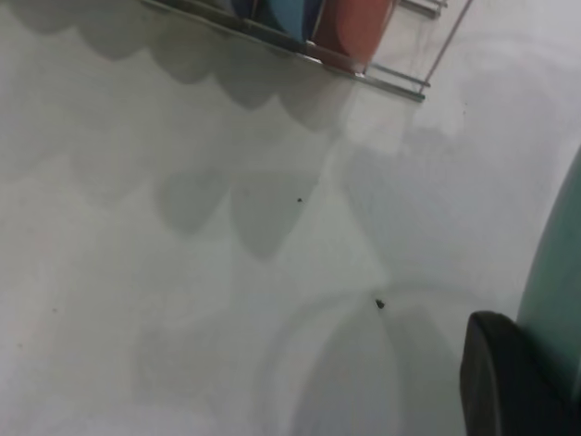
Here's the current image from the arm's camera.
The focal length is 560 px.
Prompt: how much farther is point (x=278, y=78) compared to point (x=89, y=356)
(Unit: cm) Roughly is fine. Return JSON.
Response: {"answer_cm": 11}

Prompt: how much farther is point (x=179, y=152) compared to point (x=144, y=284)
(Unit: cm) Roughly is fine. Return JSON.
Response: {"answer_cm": 4}

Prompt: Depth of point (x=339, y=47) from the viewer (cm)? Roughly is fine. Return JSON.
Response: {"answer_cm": 32}

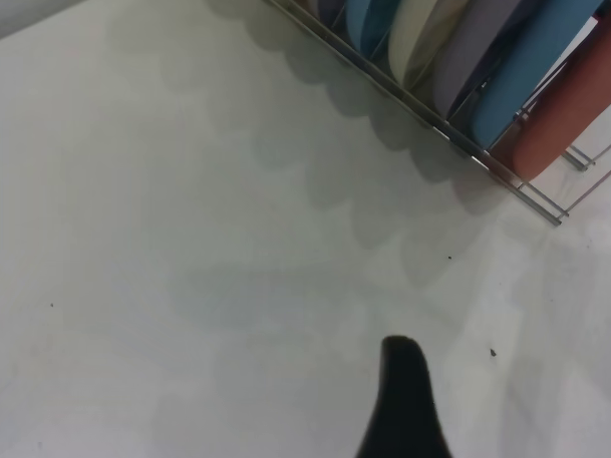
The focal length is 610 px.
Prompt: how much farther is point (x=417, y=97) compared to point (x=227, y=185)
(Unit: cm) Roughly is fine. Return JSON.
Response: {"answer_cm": 10}

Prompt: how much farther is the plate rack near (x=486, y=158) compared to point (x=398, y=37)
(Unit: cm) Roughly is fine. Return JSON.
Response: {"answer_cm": 8}

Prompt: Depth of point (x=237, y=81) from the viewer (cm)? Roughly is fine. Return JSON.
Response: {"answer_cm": 40}

